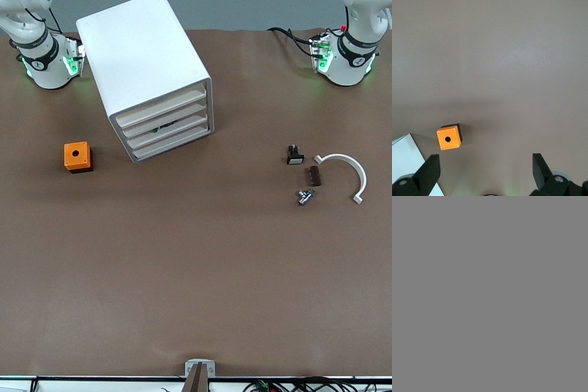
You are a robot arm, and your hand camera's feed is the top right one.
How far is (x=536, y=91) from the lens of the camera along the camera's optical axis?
0.622 metres

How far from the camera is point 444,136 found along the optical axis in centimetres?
60.4

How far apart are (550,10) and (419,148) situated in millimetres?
762

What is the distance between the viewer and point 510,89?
626mm

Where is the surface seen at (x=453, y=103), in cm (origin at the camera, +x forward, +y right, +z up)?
(64.8, -14.8, -2.3)

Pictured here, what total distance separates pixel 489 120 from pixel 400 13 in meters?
0.531

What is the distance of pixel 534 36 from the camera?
59.0 centimetres

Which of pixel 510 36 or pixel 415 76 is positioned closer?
pixel 510 36

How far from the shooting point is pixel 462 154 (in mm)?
680

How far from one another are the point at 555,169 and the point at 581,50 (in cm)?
50.2

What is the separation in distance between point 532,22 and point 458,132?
0.510 meters

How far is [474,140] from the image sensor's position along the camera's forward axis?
0.668 meters

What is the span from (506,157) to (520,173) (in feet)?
0.323

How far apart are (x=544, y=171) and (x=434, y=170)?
0.302ft

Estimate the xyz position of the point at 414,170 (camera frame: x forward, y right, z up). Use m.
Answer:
(0.604, -0.285, -0.275)

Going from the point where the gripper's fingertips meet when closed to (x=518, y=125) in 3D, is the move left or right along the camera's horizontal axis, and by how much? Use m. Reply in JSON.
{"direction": "right", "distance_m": 0.119}

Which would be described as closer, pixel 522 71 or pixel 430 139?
pixel 522 71

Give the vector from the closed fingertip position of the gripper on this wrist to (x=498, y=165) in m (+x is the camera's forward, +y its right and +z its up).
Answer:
(0.516, 0.040, -0.232)

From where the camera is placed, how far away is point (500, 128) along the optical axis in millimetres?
653

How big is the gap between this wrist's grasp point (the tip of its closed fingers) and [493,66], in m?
0.489

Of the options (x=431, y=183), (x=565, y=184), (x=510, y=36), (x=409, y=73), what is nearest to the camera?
(x=565, y=184)

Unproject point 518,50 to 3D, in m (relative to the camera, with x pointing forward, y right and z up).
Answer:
(0.602, 0.109, 0.181)

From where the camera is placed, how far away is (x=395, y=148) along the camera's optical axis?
560 mm

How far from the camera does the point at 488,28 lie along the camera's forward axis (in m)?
0.595

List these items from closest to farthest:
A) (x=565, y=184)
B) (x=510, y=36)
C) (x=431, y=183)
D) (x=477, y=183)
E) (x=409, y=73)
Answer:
(x=565, y=184)
(x=431, y=183)
(x=510, y=36)
(x=409, y=73)
(x=477, y=183)

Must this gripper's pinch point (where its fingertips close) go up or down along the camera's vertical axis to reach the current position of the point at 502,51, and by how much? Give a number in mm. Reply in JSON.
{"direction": "up", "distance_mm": 238}

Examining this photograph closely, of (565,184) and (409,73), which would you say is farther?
(409,73)
